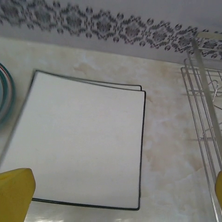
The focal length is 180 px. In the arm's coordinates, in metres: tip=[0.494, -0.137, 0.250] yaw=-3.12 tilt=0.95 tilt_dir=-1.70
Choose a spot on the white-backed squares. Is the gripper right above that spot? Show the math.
White-backed squares: at (85, 139)
Where the gripper would land: (95, 196)
Offset right in the picture ≈ -0.024 m
Offset up in the picture ≈ 0.094 m
Picture right, in the arm's axes = (cos(yaw), sin(yaw)) = (cos(-3.12), sin(-3.12)) = (-1.000, -0.022)
Picture up, in the arm's axes = (-sin(yaw), cos(yaw)) = (0.022, -1.000)
Move = offset right · picture right + offset up · picture up = -0.024 · (-1.000, -0.022) + 0.094 · (0.022, -1.000) = (0.026, -0.093) m
New position = tip + move = (0.494, -0.137) + (0.026, -0.093) = (0.520, -0.230) m
Distance to move = √(0.026² + (-0.093)²) = 0.097 m
Lined up (within 0.02 m)? 0.097 ≥ 0.02, so no
